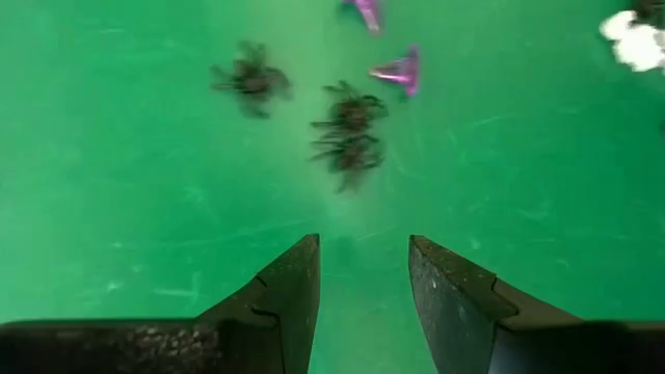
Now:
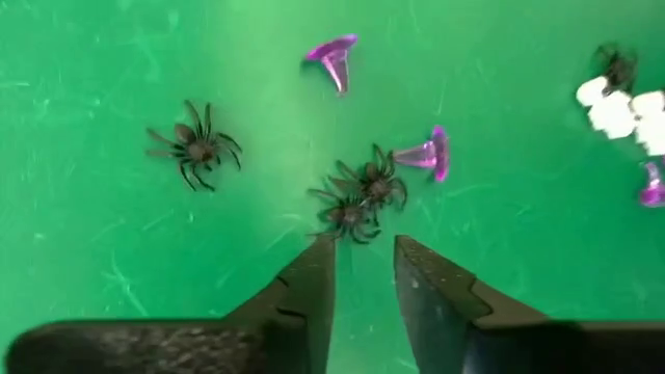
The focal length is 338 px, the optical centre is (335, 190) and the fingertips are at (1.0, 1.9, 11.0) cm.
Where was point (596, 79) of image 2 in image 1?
[623, 12]
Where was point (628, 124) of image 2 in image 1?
[654, 56]
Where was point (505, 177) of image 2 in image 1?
[527, 109]
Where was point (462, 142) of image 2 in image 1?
[482, 76]
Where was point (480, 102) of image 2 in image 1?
[501, 39]
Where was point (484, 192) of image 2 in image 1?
[508, 123]
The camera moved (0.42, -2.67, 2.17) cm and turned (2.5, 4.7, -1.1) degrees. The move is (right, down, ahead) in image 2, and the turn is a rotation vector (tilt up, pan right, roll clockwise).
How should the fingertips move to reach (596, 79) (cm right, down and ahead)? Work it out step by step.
Same point in image 1: (623, 12)
Lens distortion: small
Without the rotation = (623, 12) rotated by (-2.5, -4.7, 1.1) degrees = (576, 45)
Parallax in y = 45 - 79 = -34 px
Pixels from centre = 45 - 190 = -145 px
Depth = (focal length * move down - pixels from centre * move ahead) / parallax = (338 * (-2.67) - (-145) * 2.17) / (-34) = (-902.46 - (-314.65)) / (-34) = -587.81 / (-34) = 17.3 cm
Right of the camera ≈ 13.6 cm
Down from the camera ≈ -5.8 cm
From the fingertips = (right, down, depth) - fingertips = (13.6, -5.8, 17.3) - (1.0, 1.9, 11.0) = (12.6, -7.7, 6.3) cm
Between the fingers? no
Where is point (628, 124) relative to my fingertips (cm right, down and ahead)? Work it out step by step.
Same point in image 1: (654, 56)
Lens distortion: small
Without the rotation = (654, 56) rotated by (-2.5, -4.7, 1.1) degrees = (603, 87)
Parallax in y = 87 - 124 = -37 px
Pixels from centre = 87 - 190 = -103 px
Depth = (focal length * move down - pixels from centre * move ahead) / parallax = (338 * (-2.67) - (-103) * 2.17) / (-37) = (-902.46 - (-223.51)) / (-37) = -678.95 / (-37) = 18.4 cm
Right of the camera ≈ 16.2 cm
Down from the camera ≈ -3.6 cm
From the fingertips = (right, down, depth) - fingertips = (16.2, -3.6, 18.4) - (1.0, 1.9, 11.0) = (15.2, -5.5, 7.4) cm
Between the fingers? no
